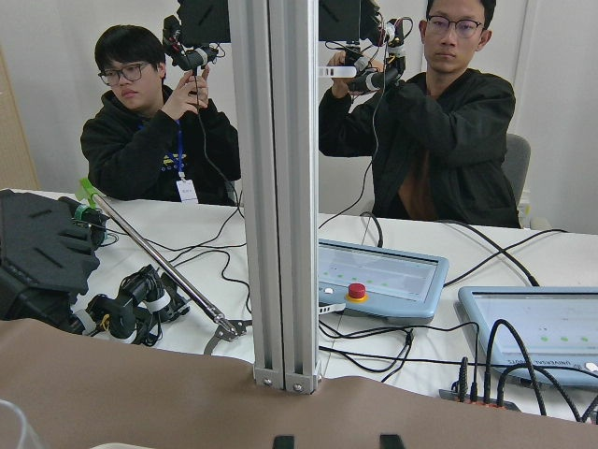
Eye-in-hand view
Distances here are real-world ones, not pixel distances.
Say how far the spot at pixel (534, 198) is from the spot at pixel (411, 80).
113 centimeters
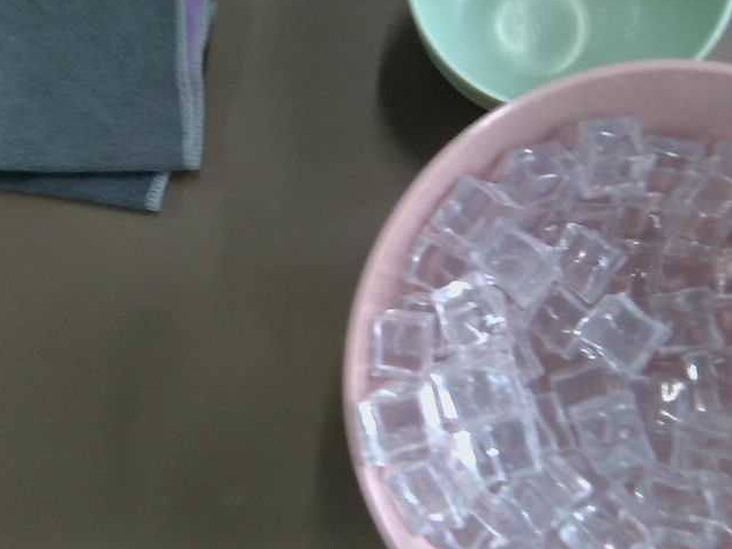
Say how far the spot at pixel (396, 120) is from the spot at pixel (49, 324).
21 centimeters
